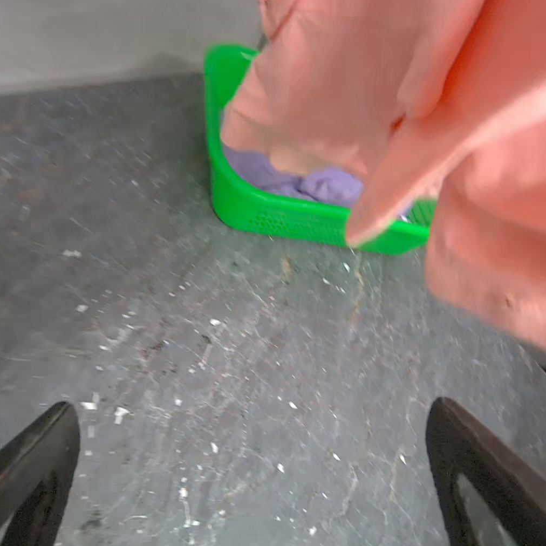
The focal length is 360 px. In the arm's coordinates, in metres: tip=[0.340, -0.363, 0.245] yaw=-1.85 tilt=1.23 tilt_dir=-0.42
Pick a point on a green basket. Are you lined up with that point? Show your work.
Green basket: at (260, 212)
Going straight down, the gripper lands at: (126, 523)
Gap right in the picture ≈ 0.076 m
Gap up in the picture ≈ 0.242 m
Picture right, in the arm's axes = (cos(yaw), sin(yaw)) = (cos(-1.85), sin(-1.85)) = (-0.276, -0.961)
Picture up, in the arm's axes = (-sin(yaw), cos(yaw)) = (0.961, -0.276)
Move = gap right × picture right + gap up × picture up = 0.076 × (-0.276, -0.961) + 0.242 × (0.961, -0.276) = (0.212, -0.140) m
New position = tip + move = (0.340, -0.363) + (0.212, -0.140) = (0.552, -0.503) m
Distance to move = √(0.212² + (-0.140)²) = 0.254 m
Lined up (within 0.02 m)? 0.254 ≥ 0.02, so no
